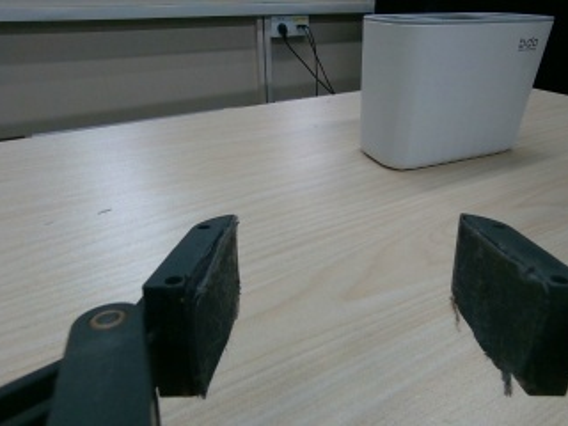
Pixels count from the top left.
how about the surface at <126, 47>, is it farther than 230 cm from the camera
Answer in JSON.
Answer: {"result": false}
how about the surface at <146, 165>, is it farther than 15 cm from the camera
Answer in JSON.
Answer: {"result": true}
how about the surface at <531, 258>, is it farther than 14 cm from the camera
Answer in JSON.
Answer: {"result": false}
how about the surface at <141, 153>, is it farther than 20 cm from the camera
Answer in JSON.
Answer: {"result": true}
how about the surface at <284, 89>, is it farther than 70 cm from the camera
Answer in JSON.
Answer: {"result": true}
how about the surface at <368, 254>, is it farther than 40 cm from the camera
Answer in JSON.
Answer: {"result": false}
